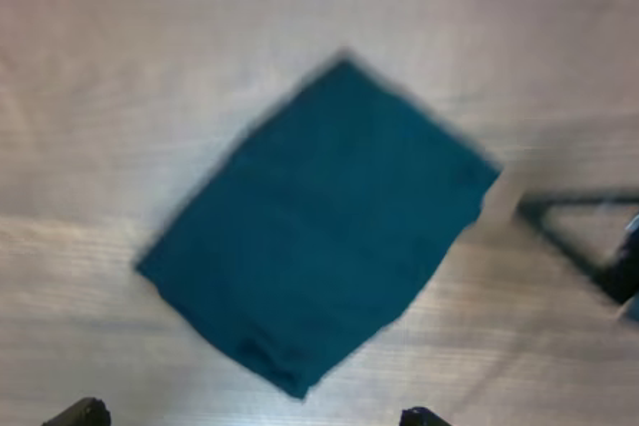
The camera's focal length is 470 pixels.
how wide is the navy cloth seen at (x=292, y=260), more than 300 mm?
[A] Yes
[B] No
[B]
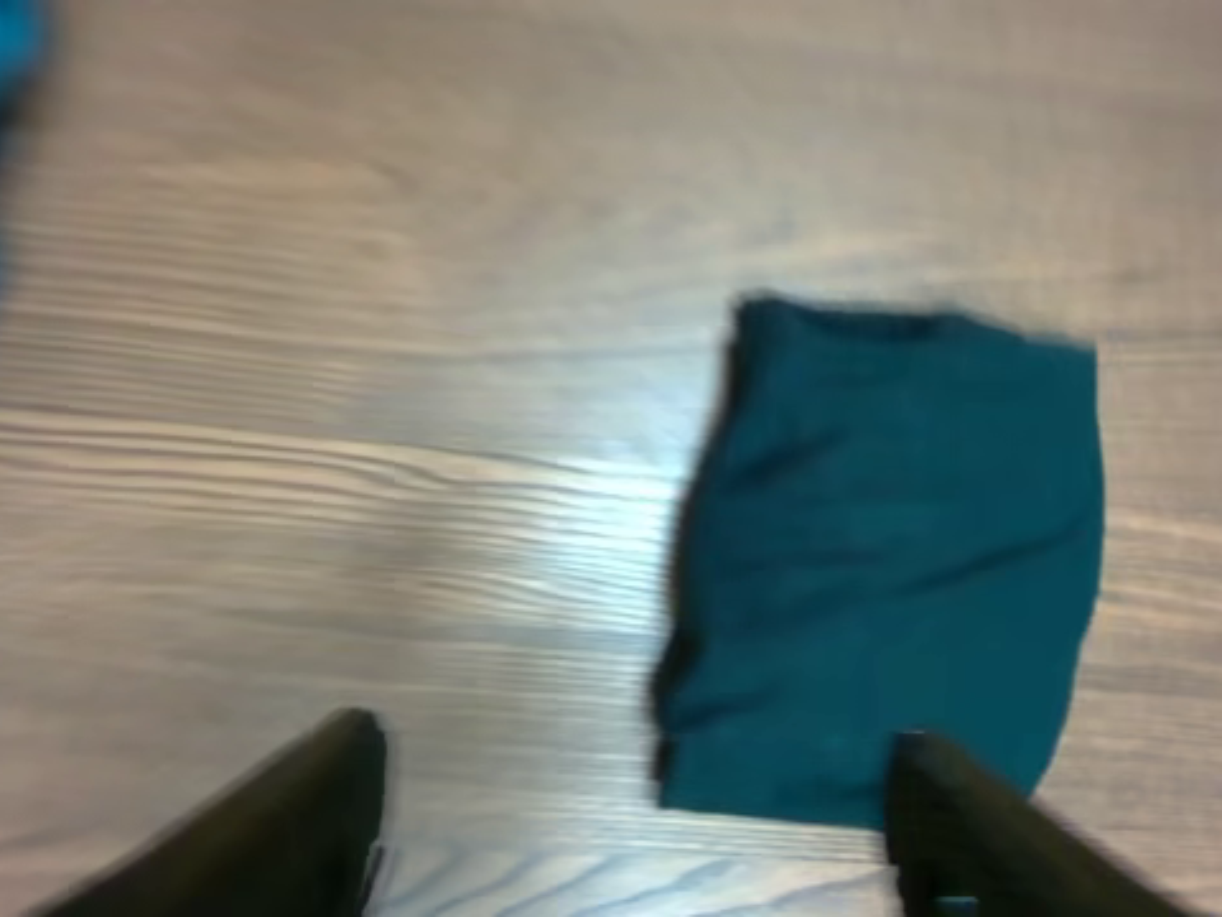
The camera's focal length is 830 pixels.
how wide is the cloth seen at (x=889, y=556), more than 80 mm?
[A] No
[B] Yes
[B]
